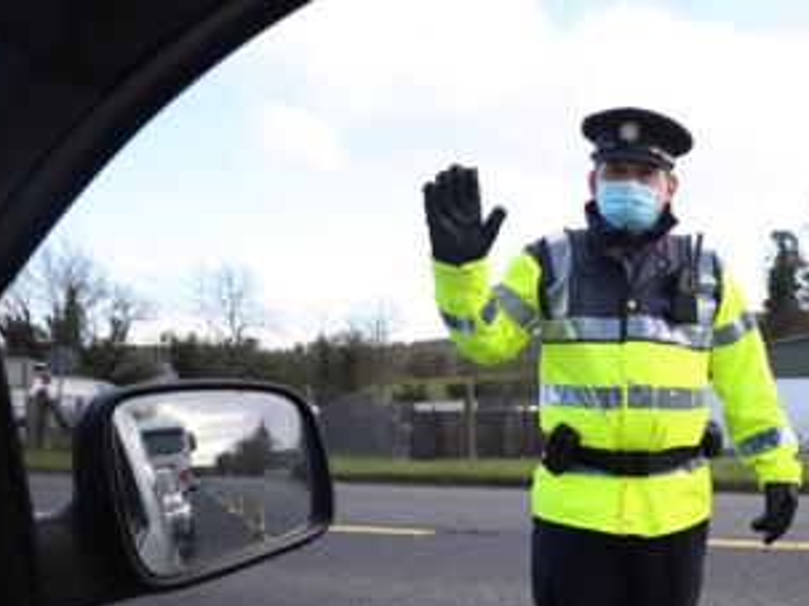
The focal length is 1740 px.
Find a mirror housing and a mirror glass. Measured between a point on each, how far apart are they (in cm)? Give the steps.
Mirror housing: at (182, 489), depth ≈ 135.7 cm
Mirror glass: at (212, 473), depth ≈ 139.5 cm
Offset across the image ≈ 1.7 cm
Depth offset = 139.5 - 135.7 = 3.8 cm
Total distance = sqrt(offset across the image^2 + depth offset^2) = sqrt(1.7^2 + 3.8^2) = 4.2 cm
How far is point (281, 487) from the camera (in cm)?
144.9
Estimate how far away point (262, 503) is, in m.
1.427
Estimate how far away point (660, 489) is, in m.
1.928
